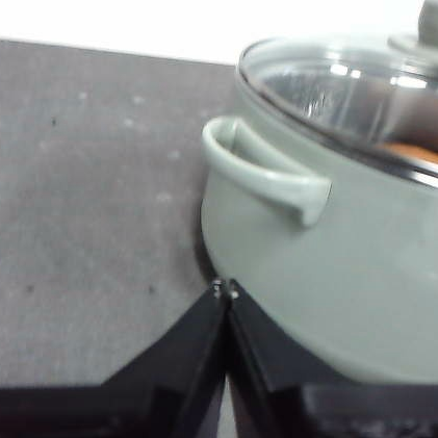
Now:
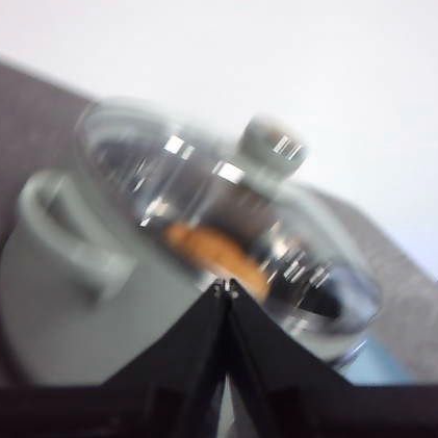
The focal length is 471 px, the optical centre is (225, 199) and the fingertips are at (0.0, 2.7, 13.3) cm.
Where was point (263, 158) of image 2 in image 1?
out of view
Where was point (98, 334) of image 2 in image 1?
[311, 258]
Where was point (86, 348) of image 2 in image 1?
[302, 274]
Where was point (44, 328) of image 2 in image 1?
[256, 263]
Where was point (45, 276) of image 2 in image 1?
[244, 215]
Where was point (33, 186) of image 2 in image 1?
[213, 129]
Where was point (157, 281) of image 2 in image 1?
[364, 189]
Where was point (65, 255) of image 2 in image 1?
[258, 184]
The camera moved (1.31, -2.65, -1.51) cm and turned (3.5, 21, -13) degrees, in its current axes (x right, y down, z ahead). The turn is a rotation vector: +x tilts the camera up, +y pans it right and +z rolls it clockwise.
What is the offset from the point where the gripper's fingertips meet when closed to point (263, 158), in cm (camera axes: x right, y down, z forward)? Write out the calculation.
Match in image 1: out of view, so can't triangulate
Depth: about 31.5 cm
Right of the camera = (x - centre x) * depth / focal length = (263 - 225) * 31.5 / 471 = 2.5 cm
Down from the camera = (y - centre y) * depth / focal length = (158 - 199) * 31.5 / 471 = -2.7 cm
From the fingertips = (right, down, depth) - fingertips = (2.5, -2.7, 31.5) - (0.0, 2.7, 13.3) = (2.5, -5.4, 18.2) cm
Would the fingertips close on that exact spot? no
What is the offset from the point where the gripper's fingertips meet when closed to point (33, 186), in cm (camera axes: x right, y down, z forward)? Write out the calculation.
Match in image 1: (213, 129)
Lens distortion: small
Corrected for the turn = (213, 129) rotated by (-3.5, -21, 13) degrees = (47, 133)
Disparity in y = 133 - 186 = -53 px
Pixels from centre = 133 - 199 = -66 px
Depth = (focal length * move down - pixels from centre * move ahead) / disparity = (471 * (-2.65) - (-66) * (-1.51)) / (-53) = (-1248.15 - 99.66) / (-53) = -1347.81 / (-53) = 25.4 cm
Right of the camera = (x - centre x) * depth / focal length = (33 - 225) * 25.4 / 471 = -10.4 cm
Down from the camera = (y - centre y) * depth / focal length = (186 - 199) * 25.4 / 471 = -0.7 cm
From the fingertips = (right, down, depth) - fingertips = (-10.4, -0.7, 25.4) - (0.0, 2.7, 13.3) = (-10.4, -3.4, 12.1) cm
Would the fingertips close on that exact spot? no
